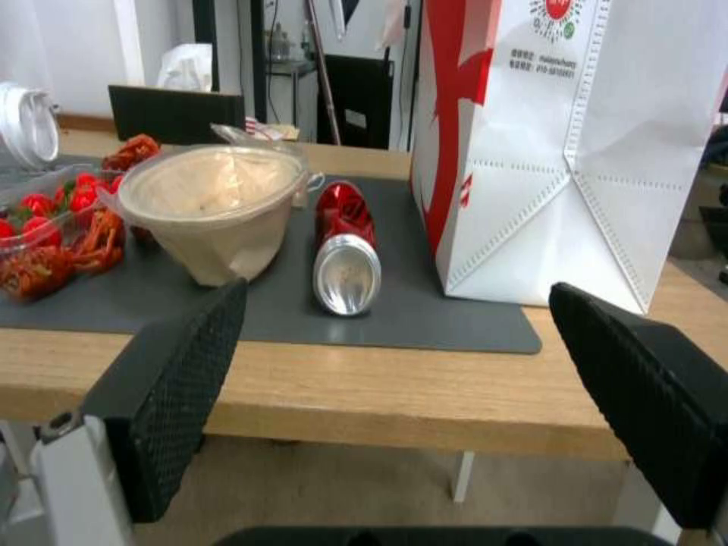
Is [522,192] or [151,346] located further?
[522,192]

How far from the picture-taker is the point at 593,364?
0.332ft

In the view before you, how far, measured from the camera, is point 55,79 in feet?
2.507

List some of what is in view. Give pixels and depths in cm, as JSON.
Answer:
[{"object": "soda can", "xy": [346, 250], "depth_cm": 28.7}, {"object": "takeout bag", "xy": [607, 152], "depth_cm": 30.4}]

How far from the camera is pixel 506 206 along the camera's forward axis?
31.5 centimetres

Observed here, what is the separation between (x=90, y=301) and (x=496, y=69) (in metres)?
0.357

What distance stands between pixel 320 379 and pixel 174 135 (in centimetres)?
65.5

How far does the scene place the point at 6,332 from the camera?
26.5 cm

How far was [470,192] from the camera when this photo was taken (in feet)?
1.018

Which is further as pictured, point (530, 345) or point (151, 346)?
point (530, 345)

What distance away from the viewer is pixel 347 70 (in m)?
2.680

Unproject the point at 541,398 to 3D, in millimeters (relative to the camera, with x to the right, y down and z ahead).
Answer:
(118, 64, 245)

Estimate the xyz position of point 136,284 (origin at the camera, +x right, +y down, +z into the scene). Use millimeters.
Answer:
(-203, 9, 325)

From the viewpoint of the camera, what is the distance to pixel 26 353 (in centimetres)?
24.8

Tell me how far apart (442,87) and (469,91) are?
57 mm

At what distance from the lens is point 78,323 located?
0.277m

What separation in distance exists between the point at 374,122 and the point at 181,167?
2465mm

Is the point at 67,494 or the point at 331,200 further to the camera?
the point at 331,200
